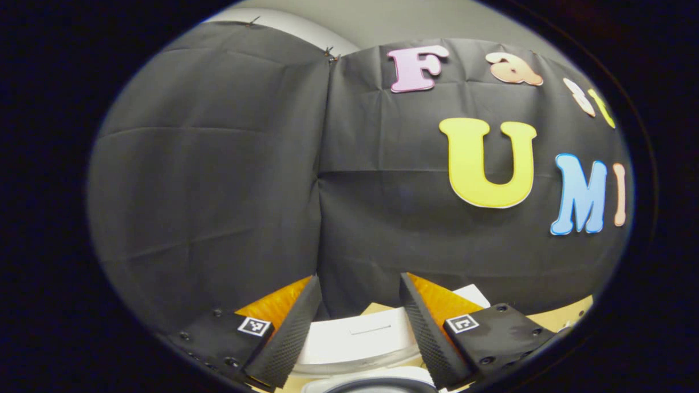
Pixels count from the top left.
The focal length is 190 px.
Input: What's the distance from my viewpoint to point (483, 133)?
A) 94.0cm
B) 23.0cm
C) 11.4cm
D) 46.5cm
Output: D
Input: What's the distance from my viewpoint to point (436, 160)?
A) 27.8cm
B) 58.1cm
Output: B
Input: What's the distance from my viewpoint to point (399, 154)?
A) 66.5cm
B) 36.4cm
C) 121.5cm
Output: A
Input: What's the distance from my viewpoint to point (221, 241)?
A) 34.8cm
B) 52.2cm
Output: B
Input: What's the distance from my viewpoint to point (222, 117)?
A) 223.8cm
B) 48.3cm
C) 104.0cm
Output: B
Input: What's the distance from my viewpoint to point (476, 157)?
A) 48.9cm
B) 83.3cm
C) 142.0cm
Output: A
